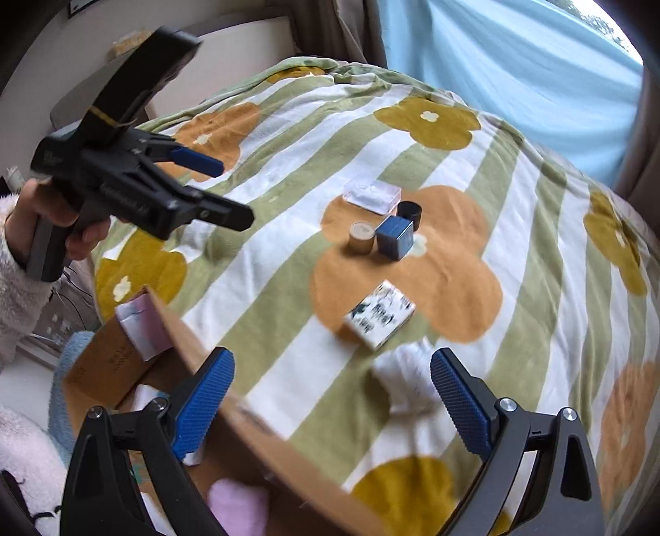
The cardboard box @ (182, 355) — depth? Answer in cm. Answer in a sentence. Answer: The cardboard box @ (182, 355) is at a depth of 16.5 cm.
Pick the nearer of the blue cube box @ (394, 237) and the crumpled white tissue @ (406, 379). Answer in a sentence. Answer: Depth-wise, of the blue cube box @ (394, 237) and the crumpled white tissue @ (406, 379), the nearer is the crumpled white tissue.
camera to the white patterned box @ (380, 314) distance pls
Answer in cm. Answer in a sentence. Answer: The depth of the white patterned box @ (380, 314) is 25.3 cm.
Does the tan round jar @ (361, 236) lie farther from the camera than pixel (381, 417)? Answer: Yes.
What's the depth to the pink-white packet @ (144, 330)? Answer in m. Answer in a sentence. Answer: The camera is separated from the pink-white packet @ (144, 330) by 0.223 m.
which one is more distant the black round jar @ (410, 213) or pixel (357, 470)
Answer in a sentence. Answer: Comparing how far the black round jar @ (410, 213) and pixel (357, 470) are from the camera, the farther is the black round jar @ (410, 213).
